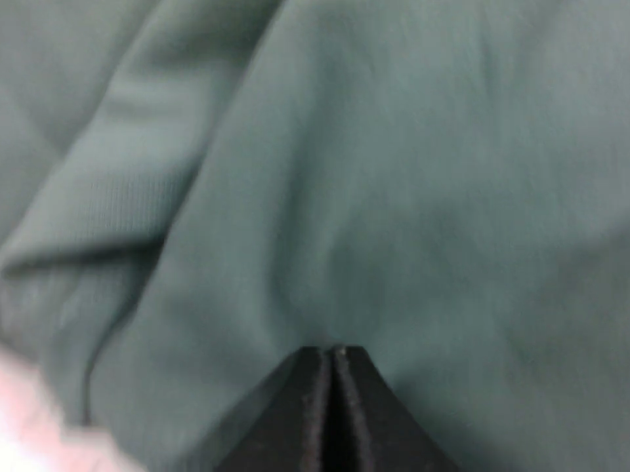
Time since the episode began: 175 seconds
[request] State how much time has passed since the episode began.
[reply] 175 seconds
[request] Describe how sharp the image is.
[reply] Blurry and out of focus
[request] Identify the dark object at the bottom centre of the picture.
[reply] It looks like the dark, pointed tip of the gripper.
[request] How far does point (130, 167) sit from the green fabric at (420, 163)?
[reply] 2.1 inches.
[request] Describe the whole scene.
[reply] A crumpled, muted green cloth fills most of the close-up view, with soft folds running across it. A pale pink surface shows at the lower left, and a dark, pointed gripper tip sticks up from the bottom edge.
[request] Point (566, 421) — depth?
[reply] 4.6 inches.
